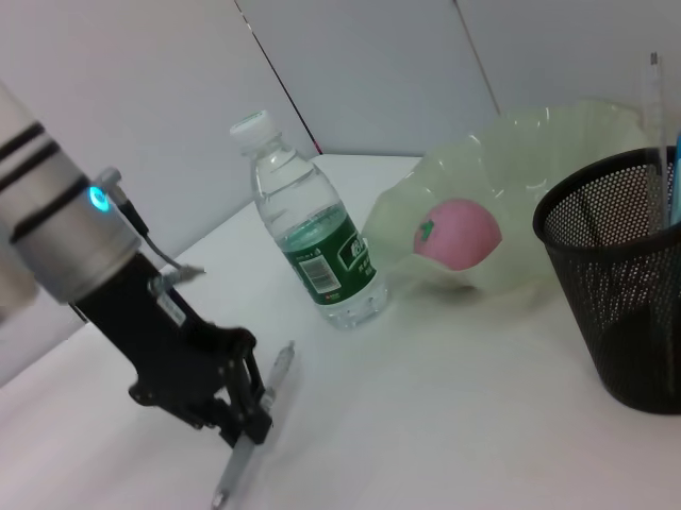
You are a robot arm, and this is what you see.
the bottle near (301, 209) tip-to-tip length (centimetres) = 17.9
